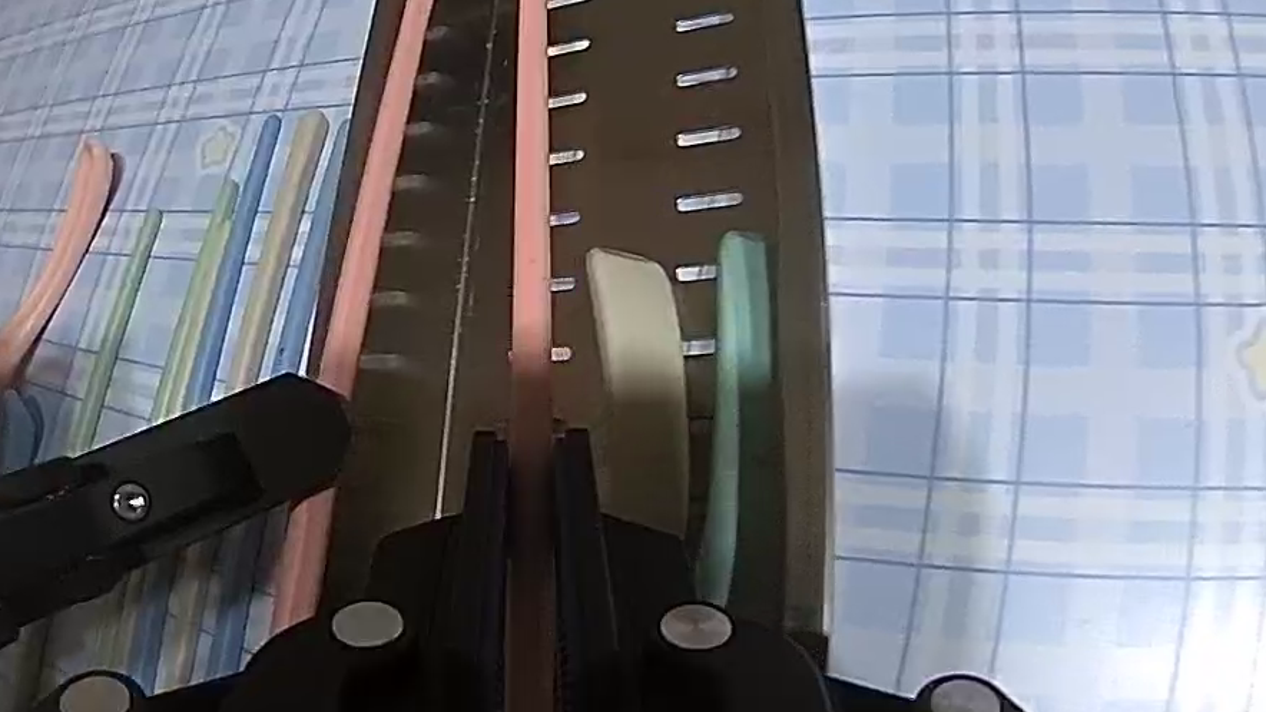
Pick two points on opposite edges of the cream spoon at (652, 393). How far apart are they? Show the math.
Physical span ≈ 1.7 cm
Opposite edges: (597, 394), (686, 393)
Span in the image = √((686 - 597)² + (394 - 393)²) = 89 px
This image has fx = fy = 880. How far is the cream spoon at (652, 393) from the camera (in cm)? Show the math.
Distance from the camera = focal length × physical span / span in the image = 880 × 1.7 / 89 = 16.8 cm
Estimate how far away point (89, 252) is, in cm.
28.4
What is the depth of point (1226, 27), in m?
0.142
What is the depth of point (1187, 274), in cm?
13.1
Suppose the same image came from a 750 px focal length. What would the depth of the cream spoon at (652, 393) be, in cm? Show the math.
Distance from the camera = focal length × physical span / span in the image = 750 × 1.7 / 89 = 14.3 cm
